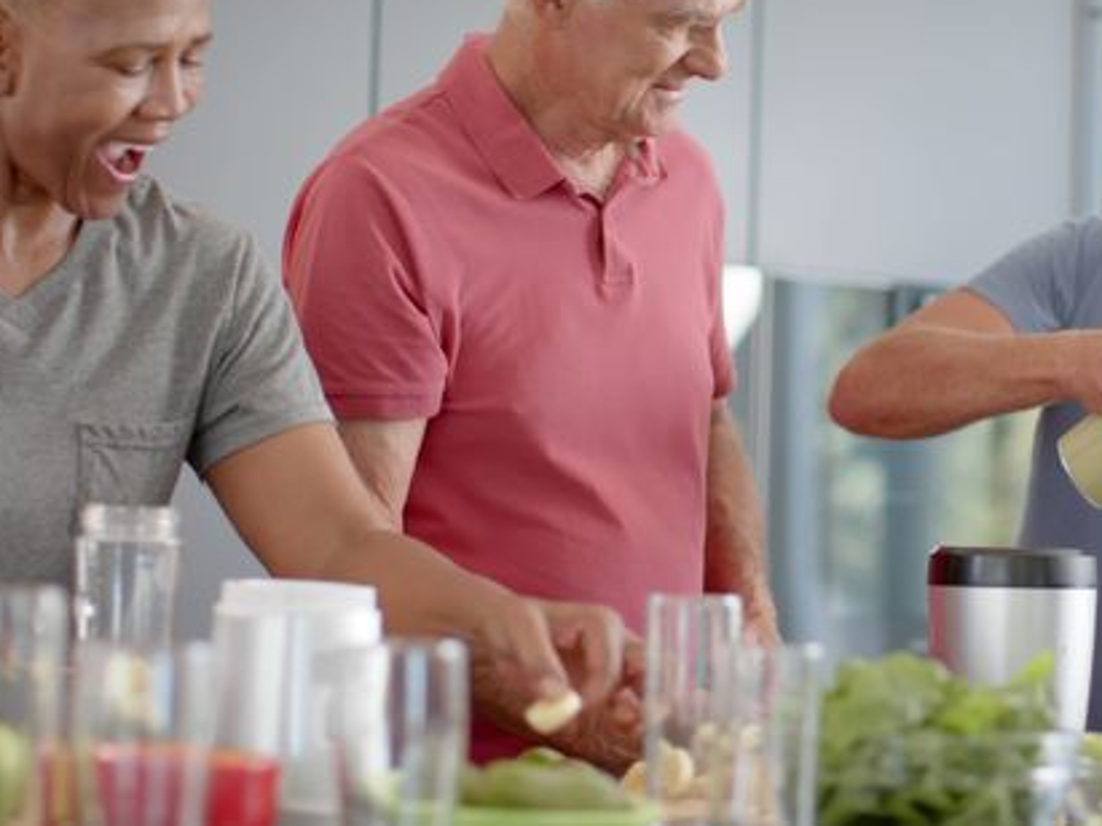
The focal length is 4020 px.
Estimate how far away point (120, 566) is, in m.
2.232
